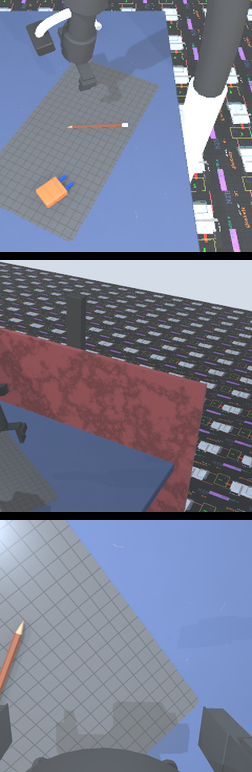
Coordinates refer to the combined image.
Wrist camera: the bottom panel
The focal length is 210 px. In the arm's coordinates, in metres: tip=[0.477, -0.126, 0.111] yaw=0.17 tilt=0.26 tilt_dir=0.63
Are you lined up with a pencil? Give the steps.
Pencil: at (6, 666)
Spot straight below the gripper: (80, 670)
Error right in the image ≈ -0.070 m
Error up in the image ≈ 0.009 m
Image right, in the arm's axes = (cos(yaw), sin(yaw)) = (cos(0.17), sin(0.17)) = (0.986, 0.169)
Image up, in the arm's axes = (-sin(yaw), cos(yaw)) = (-0.169, 0.986)
Move = error right × image right + error up × image up = -0.070 × (0.986, 0.169) + 0.009 × (-0.169, 0.986) = (-0.071, -0.003) m
Target = tip + move = (0.477, -0.126) + (-0.071, -0.003) = (0.406, -0.129) m
Length of the move = √((-0.071)² + (-0.003)²) = 0.071 m
Lined up (within 0.02 m)? 0.071 ≥ 0.02, so no
